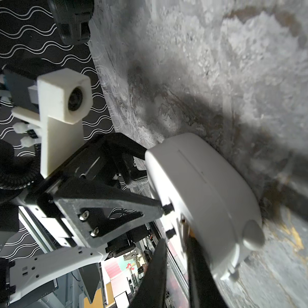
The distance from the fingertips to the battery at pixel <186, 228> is 11 millimetres.
